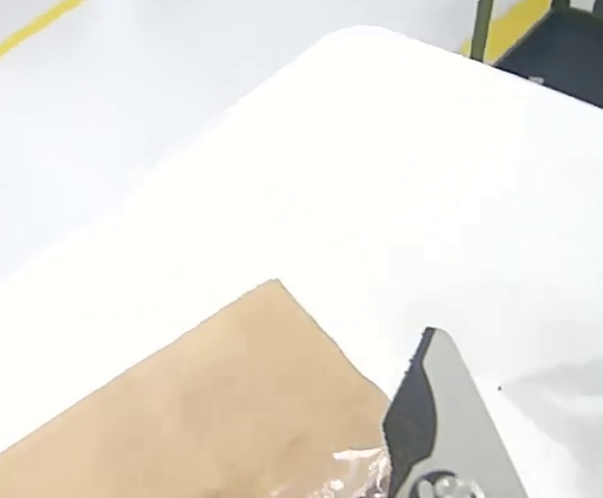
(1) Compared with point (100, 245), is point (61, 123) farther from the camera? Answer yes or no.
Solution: Yes
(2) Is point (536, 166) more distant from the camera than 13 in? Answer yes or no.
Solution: Yes
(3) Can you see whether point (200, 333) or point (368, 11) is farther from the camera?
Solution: Point (368, 11)
